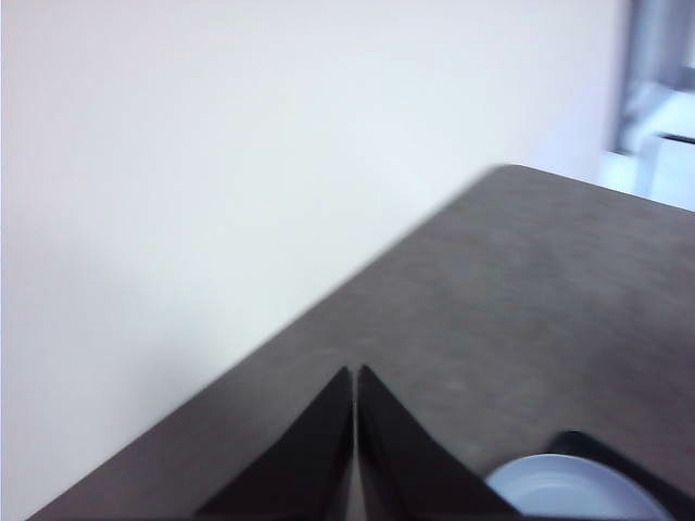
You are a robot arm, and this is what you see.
Prompt: The plate at (570, 494) to the spot at pixel (430, 234), how far, in m? Round it. Answer in JSON.
Response: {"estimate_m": 0.51}

Prompt: Need depth of the spot at pixel (210, 411) from the camera. (Unit: m) Round it. Answer in JSON.
Response: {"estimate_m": 0.70}

Prompt: Which of the spot at pixel (408, 64) and the plate at (570, 494) is at the front, depth-wise? Answer in JSON.
Response: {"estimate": "plate at (570, 494)"}

Prompt: I'm trying to figure out if the spot at pixel (300, 405) or the spot at pixel (565, 187) is closer to the camera. Which? Answer in JSON.
Response: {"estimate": "spot at pixel (300, 405)"}

Prompt: How far away does the spot at pixel (430, 234) sit from the point where this was shot, in m? Round it. Answer in JSON.
Response: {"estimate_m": 0.95}

